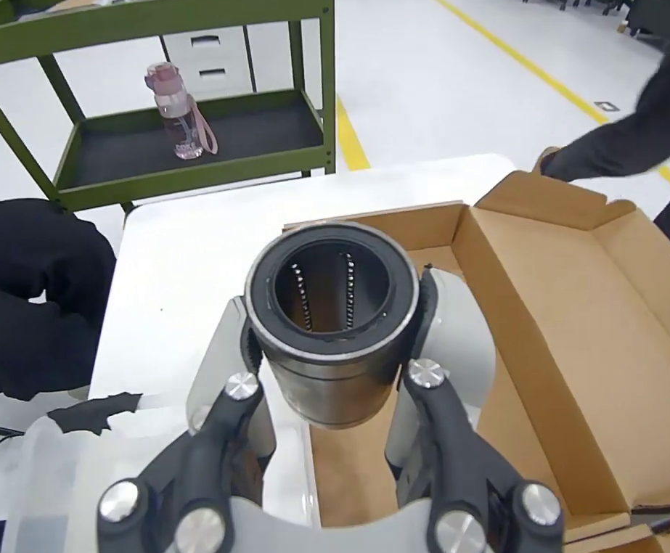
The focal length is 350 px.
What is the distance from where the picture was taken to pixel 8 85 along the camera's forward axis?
2.144m

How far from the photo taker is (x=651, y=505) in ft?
0.648

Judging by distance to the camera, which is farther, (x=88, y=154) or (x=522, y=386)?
(x=88, y=154)

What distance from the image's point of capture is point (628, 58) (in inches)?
88.48

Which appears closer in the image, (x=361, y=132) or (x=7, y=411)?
(x=7, y=411)

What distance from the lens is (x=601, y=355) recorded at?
0.938 ft

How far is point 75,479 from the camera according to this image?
296 millimetres

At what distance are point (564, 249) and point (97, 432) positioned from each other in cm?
48.7

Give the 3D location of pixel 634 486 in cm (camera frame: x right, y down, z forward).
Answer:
(20.8, 14.5, 21.2)

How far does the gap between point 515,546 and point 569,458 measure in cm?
26.8

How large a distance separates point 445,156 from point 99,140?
1299 mm

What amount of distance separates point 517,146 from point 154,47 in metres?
2.473

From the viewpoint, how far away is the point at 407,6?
2.875 m

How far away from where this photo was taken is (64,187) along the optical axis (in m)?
0.797

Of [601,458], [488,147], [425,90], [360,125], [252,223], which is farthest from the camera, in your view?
[425,90]

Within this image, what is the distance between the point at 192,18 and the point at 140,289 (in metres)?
0.472

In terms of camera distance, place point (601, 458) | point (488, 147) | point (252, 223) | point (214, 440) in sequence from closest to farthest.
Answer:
point (214, 440) → point (601, 458) → point (252, 223) → point (488, 147)

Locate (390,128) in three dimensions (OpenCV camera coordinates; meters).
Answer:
(0.271, -0.737, 1.738)

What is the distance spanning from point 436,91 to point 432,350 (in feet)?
7.221

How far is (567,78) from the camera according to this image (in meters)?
2.038

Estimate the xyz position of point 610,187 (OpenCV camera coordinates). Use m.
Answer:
(1.156, -0.380, 1.390)

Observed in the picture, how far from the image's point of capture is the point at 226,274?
43.4 cm

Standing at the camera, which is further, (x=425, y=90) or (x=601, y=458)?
(x=425, y=90)
